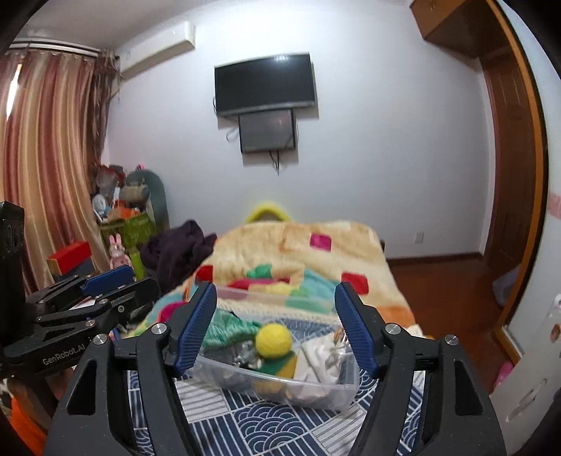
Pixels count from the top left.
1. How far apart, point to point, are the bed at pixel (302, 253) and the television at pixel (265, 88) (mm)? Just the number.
1223
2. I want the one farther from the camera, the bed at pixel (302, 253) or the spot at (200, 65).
spot at (200, 65)
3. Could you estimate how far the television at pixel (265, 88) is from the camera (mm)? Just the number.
1283
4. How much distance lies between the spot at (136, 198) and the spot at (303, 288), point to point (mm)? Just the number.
1671
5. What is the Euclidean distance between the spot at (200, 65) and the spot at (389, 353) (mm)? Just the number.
2006
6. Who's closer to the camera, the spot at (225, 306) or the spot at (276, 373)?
spot at (276, 373)
